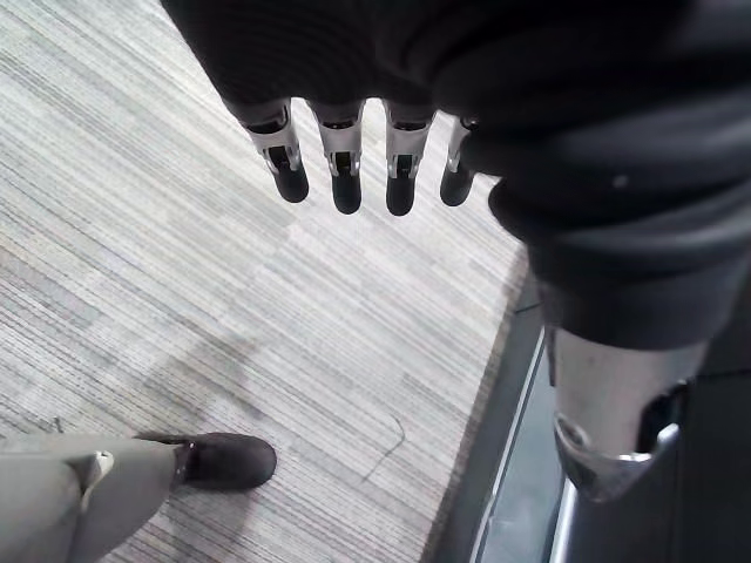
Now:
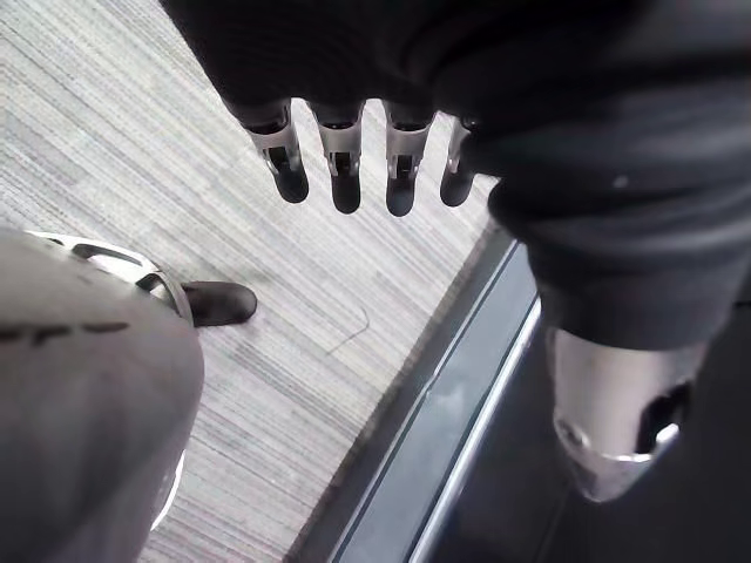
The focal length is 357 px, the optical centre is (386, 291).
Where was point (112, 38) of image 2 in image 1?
[129, 181]
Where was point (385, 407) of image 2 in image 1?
[438, 538]
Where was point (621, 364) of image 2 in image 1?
on the gripper
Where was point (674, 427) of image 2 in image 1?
on the gripper
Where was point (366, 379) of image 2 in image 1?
[411, 505]
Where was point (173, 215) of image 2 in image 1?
[189, 344]
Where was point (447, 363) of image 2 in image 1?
[505, 477]
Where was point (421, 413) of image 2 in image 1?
[488, 548]
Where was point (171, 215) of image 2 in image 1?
[188, 344]
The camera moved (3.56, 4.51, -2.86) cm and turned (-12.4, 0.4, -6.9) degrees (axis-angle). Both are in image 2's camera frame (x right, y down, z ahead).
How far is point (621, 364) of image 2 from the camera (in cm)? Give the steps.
Match in image 1: it moves with the camera, so can't triangulate
Depth ≈ 6.7 cm
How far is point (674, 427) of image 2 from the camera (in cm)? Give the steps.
Match in image 1: it moves with the camera, so can't triangulate
Depth ≈ 7.3 cm
